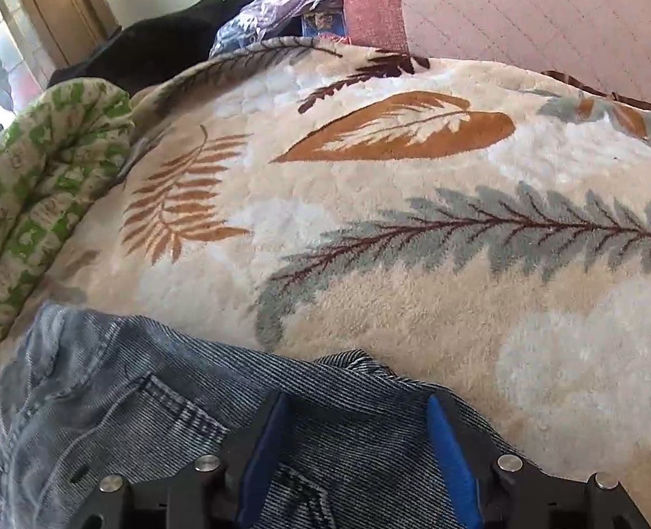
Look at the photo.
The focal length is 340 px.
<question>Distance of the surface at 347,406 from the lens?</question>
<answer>~109 mm.</answer>
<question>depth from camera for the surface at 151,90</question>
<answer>~391 mm.</answer>
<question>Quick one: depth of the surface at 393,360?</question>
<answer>~129 mm.</answer>
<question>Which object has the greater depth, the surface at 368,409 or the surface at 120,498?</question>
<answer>The surface at 368,409.</answer>
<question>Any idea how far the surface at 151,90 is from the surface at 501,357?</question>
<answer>~507 mm.</answer>
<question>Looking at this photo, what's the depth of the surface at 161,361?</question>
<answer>~135 mm.</answer>
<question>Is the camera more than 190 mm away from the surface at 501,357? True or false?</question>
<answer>False.</answer>
